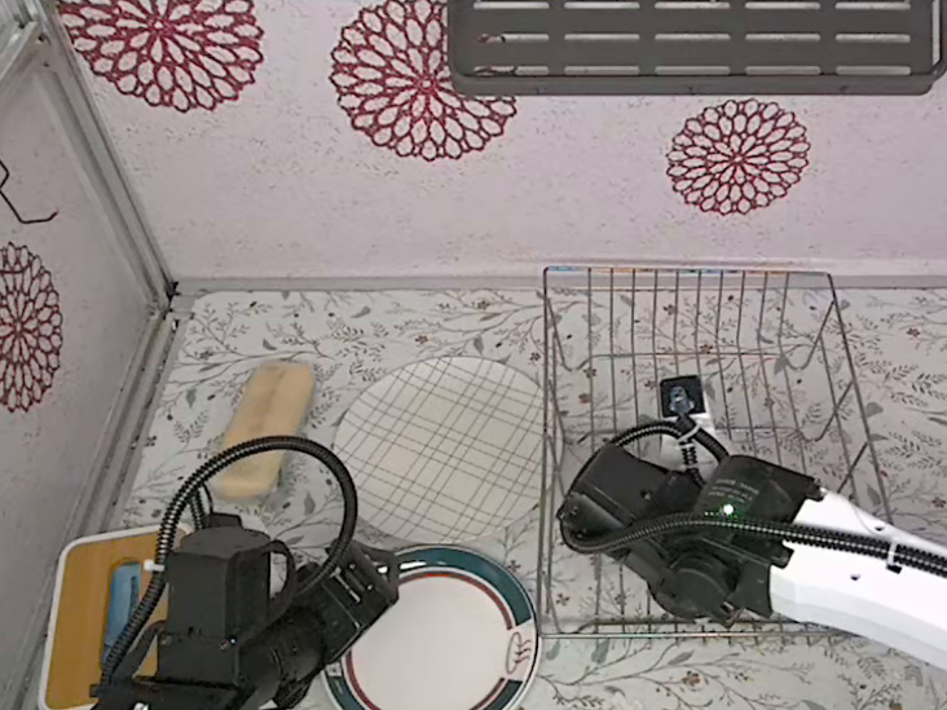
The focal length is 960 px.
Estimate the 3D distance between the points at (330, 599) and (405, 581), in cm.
26.1
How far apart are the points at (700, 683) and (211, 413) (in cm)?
62.5
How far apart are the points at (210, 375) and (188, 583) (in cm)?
60.4
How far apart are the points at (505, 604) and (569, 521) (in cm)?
34.6
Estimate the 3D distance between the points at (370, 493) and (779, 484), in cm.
58.9
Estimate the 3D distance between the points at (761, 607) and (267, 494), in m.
0.626
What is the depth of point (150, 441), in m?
1.084
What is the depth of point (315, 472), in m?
1.060
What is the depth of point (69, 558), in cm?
92.3
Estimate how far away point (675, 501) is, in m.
0.605
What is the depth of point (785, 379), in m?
1.116
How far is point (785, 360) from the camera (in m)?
1.149
